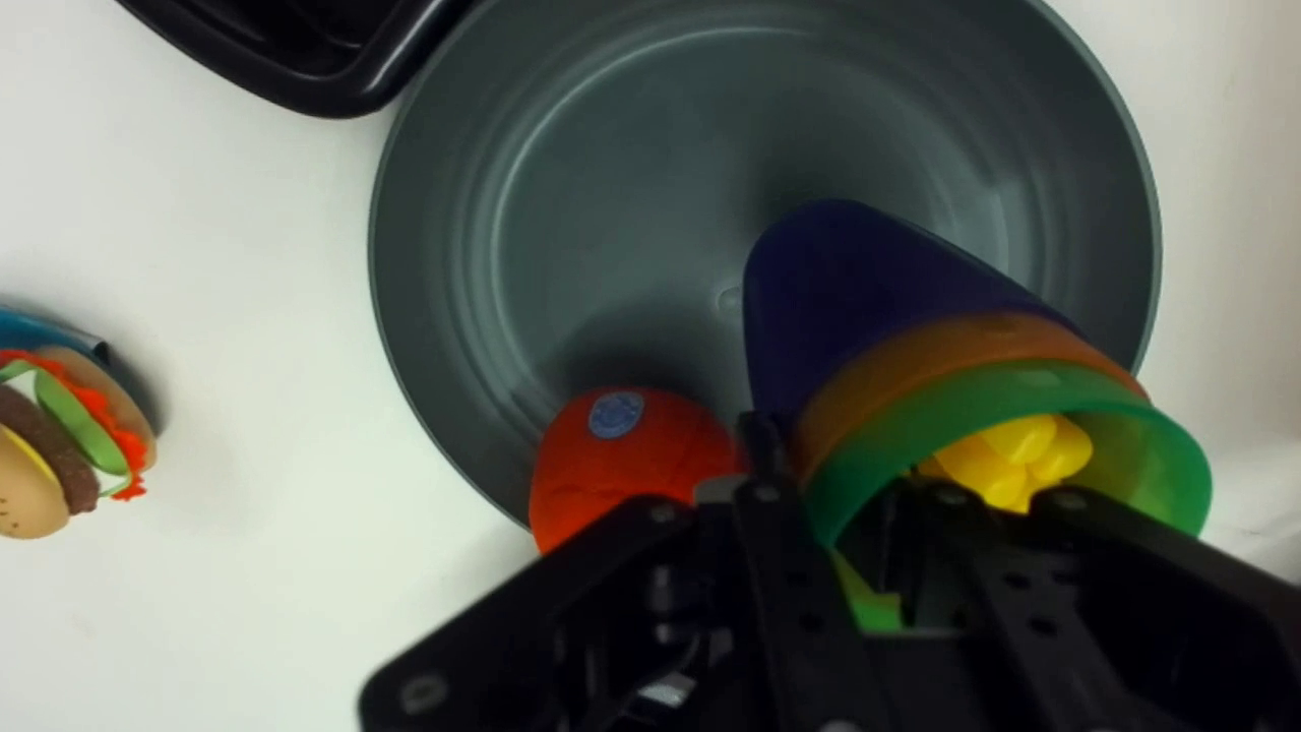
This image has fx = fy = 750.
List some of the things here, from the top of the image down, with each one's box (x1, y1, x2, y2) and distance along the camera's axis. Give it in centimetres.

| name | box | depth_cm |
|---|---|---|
| dark gray plate | [371, 0, 1159, 522] | 25.4 |
| black plastic tray | [119, 0, 475, 118] | 22.8 |
| blue plastic object | [743, 199, 1079, 432] | 17.3 |
| blue plastic object | [0, 308, 101, 361] | 32.8 |
| toy hamburger | [0, 346, 156, 539] | 31.0 |
| yellow plastic toy | [916, 415, 1093, 513] | 15.2 |

